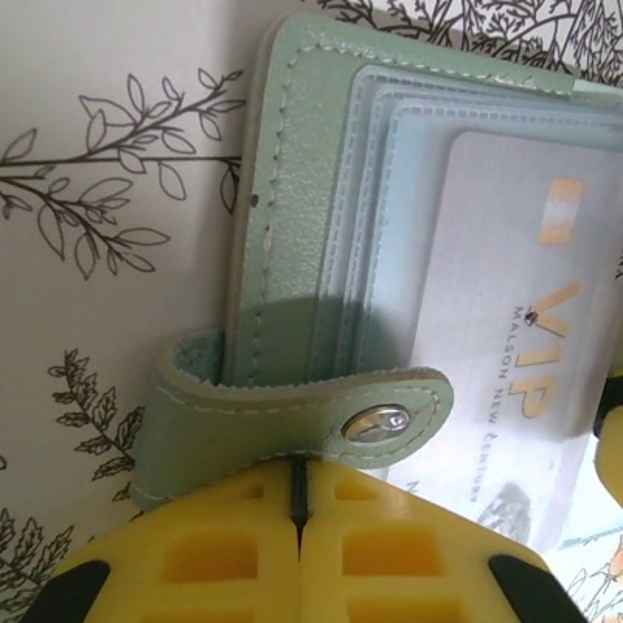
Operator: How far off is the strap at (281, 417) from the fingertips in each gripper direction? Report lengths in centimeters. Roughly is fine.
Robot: left: 0 cm; up: 2 cm; back: 1 cm
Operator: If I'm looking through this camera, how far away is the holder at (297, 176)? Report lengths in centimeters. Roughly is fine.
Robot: 8 cm
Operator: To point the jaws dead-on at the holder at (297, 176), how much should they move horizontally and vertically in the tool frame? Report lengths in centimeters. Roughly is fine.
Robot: left: 0 cm; up: 5 cm
